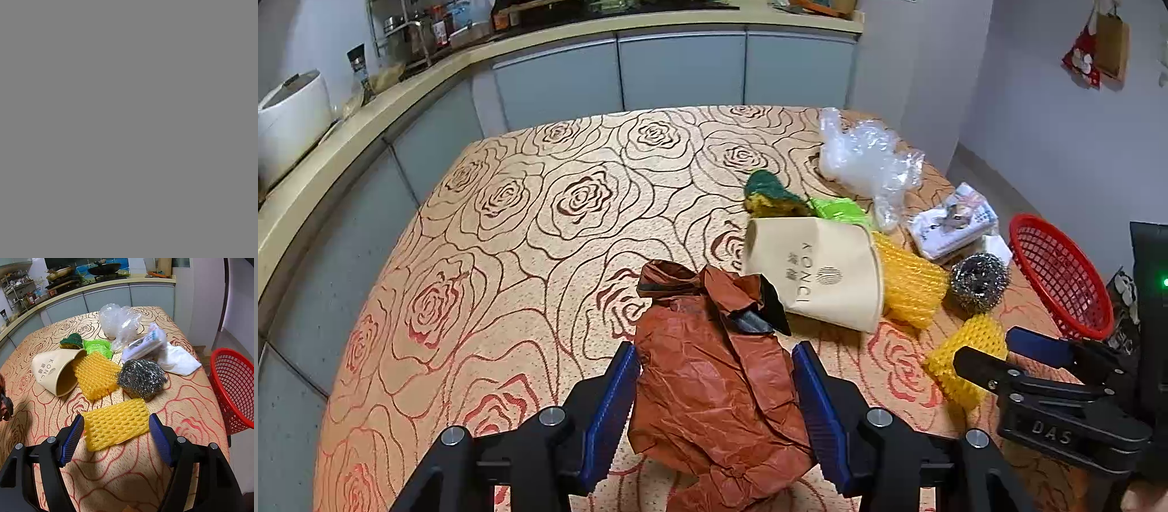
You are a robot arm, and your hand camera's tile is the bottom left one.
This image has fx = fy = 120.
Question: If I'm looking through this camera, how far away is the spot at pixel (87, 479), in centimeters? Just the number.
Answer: 9.7

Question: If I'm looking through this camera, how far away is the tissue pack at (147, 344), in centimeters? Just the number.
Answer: 14.5

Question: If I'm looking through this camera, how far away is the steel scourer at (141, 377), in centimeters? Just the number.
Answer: 13.0

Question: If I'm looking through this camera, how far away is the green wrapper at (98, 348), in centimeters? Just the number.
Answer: 21.0

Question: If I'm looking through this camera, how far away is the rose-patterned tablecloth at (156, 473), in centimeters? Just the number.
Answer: 9.8

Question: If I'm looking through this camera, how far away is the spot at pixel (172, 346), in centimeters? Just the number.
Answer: 16.9

